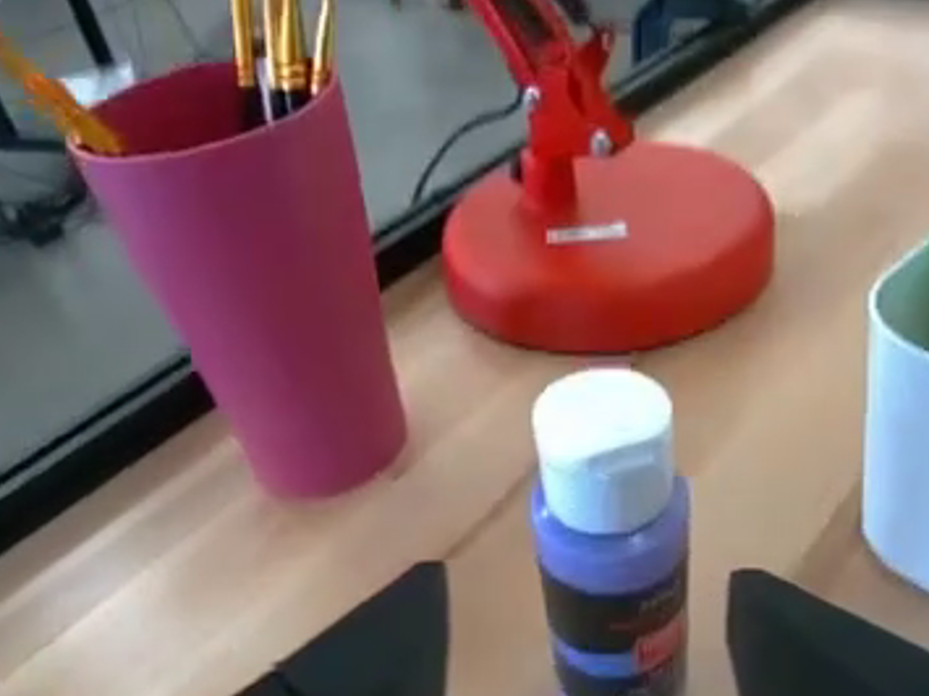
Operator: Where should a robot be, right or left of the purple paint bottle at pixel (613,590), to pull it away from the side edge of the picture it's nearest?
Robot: left
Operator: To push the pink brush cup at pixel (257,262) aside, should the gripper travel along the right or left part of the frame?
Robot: left
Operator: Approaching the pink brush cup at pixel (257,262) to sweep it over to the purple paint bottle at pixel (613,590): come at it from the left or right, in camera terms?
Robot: left
